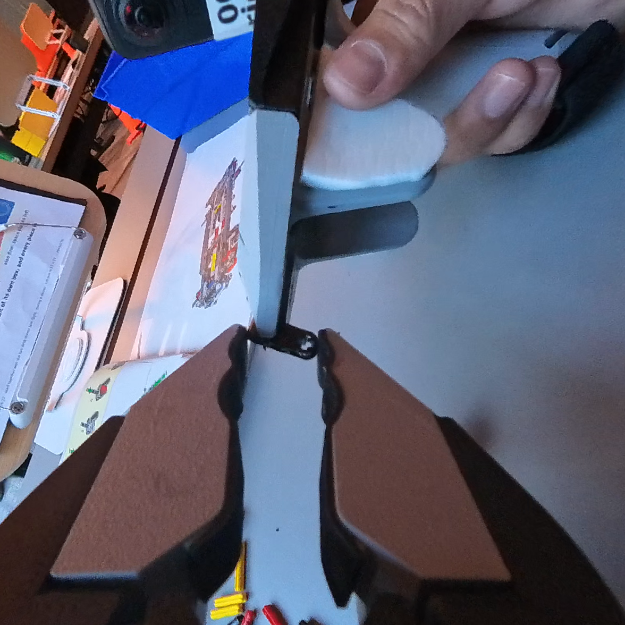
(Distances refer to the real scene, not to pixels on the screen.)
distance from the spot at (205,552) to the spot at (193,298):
0.315 metres
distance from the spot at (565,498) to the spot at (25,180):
0.562 metres
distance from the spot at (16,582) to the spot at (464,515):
0.071 metres
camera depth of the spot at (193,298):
0.363 metres
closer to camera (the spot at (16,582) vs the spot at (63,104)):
the spot at (16,582)
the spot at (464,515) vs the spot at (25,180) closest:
the spot at (464,515)
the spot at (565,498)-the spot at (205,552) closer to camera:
the spot at (205,552)
